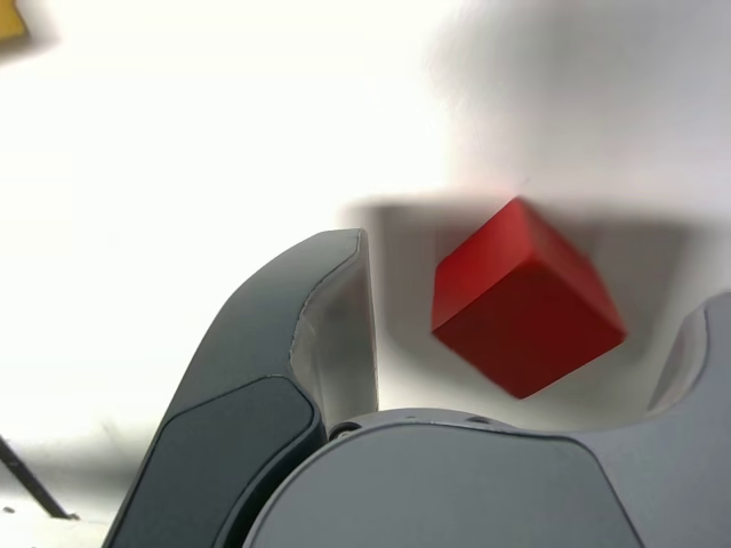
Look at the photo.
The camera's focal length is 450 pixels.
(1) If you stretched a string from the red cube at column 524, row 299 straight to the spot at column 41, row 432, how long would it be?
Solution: 31.6 centimetres
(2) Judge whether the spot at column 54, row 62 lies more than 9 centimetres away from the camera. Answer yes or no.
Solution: Yes
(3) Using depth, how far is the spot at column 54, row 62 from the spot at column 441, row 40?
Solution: 13.3 centimetres
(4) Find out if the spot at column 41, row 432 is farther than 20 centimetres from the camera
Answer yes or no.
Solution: Yes
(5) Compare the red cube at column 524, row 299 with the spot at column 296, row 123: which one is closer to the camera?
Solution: The red cube at column 524, row 299
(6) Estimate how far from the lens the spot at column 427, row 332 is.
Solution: 18.7 centimetres
